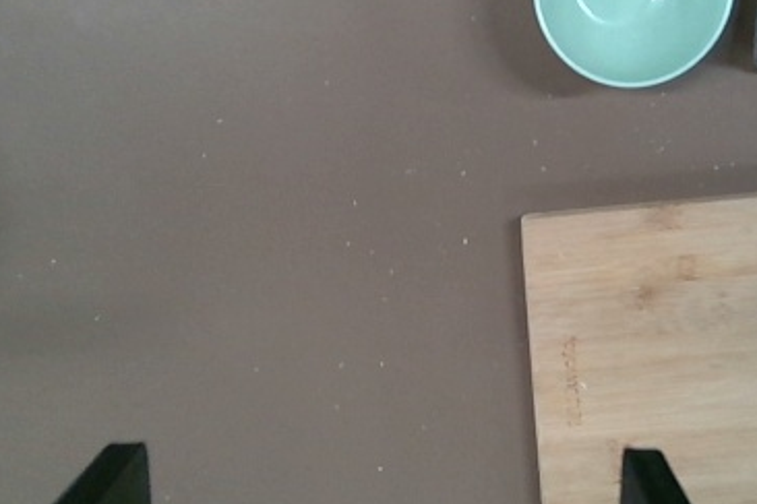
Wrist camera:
Question: remaining gripper advance to the cutting board seen at (695,327)?
Options: 173 millimeters | 257 millimeters | 572 millimeters | 383 millimeters
Answer: 383 millimeters

Question: sideways offset the cutting board seen at (695,327) vs gripper
Options: left 189 millimeters | right 189 millimeters
Answer: right 189 millimeters

